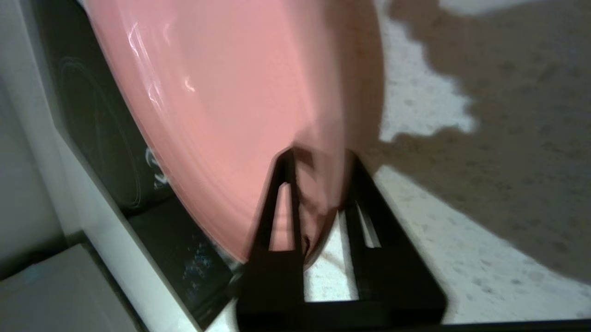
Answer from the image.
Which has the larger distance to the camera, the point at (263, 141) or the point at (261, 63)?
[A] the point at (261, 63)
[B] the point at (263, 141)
[B]
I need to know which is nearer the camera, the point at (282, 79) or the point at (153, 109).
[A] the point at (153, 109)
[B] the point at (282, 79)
[B]
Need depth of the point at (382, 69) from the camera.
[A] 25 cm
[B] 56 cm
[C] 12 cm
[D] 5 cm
[C]
